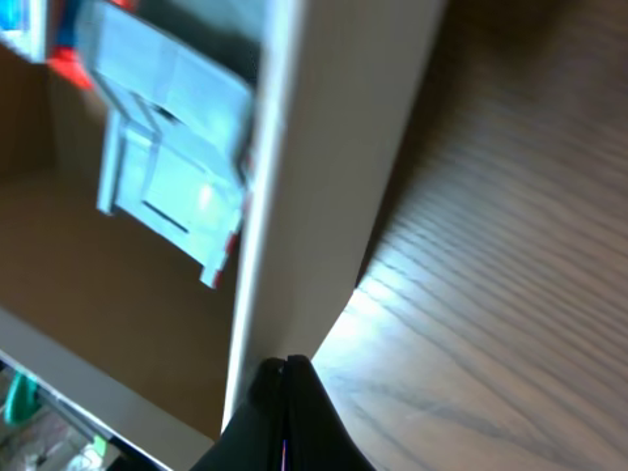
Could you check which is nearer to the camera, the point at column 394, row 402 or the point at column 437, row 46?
The point at column 437, row 46
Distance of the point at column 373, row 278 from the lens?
18.5 cm
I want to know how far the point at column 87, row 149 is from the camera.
22.2 cm
